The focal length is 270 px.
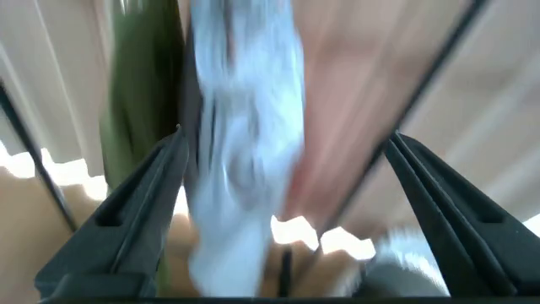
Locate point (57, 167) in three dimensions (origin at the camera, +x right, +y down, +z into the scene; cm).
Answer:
(-84.2, 6.3, 108.0)

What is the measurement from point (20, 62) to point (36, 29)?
0.415 feet

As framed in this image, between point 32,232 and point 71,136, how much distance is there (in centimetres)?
35.2

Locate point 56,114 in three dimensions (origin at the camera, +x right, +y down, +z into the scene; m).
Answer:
(-0.729, -0.129, 0.928)

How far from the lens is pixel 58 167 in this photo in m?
1.080

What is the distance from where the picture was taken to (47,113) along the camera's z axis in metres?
0.916

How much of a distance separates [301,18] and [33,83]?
32.60 inches

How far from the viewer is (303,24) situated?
635 millimetres

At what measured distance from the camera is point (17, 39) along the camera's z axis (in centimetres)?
72.5

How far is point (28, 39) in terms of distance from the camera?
0.732 metres

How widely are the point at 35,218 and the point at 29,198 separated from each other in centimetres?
8.8

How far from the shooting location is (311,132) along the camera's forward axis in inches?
32.77

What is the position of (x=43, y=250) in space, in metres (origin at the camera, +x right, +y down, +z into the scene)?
(-0.739, 0.324, 0.885)

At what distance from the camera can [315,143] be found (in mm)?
865

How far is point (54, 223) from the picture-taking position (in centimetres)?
94.2

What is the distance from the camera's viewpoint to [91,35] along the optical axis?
0.667m
